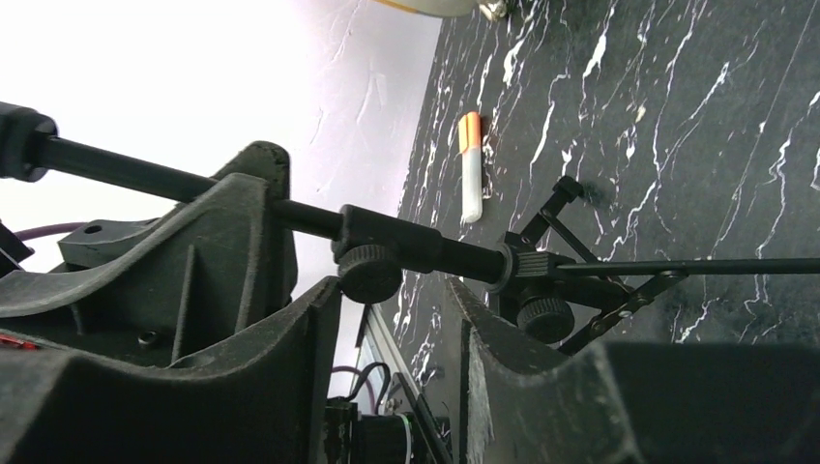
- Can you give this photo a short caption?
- Gripper and stand over a marbled surface
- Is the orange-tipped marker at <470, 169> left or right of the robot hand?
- Right.
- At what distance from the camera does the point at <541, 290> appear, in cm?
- It's 16.2 cm away.
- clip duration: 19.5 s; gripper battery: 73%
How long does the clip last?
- 19.5 s
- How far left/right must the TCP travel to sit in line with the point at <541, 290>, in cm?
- Just about 5.9 cm to the right.
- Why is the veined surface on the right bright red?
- It isn't red; the veined surface is dark, nearly black, with white streaks.
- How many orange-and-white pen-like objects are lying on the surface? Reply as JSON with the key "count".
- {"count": 1}
